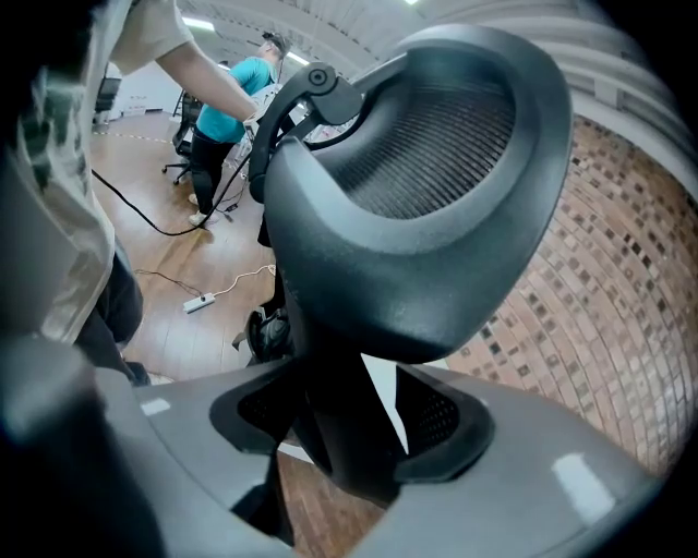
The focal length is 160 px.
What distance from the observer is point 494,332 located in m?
0.551

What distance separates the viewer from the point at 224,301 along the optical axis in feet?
3.151

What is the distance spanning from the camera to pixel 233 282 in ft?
3.603

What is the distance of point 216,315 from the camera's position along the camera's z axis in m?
0.868
